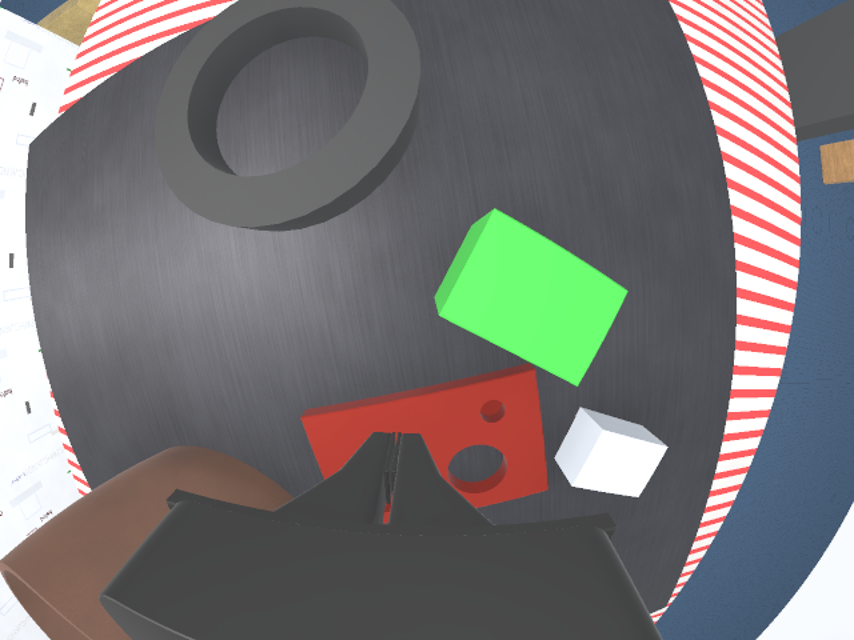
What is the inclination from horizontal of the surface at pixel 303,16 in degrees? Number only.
90

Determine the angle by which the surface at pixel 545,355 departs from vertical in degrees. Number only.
90

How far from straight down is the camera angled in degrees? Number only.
10

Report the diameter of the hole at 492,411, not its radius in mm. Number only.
10

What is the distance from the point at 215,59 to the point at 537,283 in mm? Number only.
156

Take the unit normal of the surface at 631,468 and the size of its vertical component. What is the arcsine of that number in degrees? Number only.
90

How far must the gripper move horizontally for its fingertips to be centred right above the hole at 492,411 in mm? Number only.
37

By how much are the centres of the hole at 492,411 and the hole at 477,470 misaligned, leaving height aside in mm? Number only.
29

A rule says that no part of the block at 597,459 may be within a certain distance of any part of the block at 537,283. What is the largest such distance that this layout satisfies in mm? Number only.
39

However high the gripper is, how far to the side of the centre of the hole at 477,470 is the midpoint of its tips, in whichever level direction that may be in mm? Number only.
41

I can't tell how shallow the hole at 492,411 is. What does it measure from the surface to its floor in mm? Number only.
7

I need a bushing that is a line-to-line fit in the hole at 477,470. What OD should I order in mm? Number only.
26

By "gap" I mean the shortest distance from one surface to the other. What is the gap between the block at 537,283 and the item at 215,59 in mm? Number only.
38

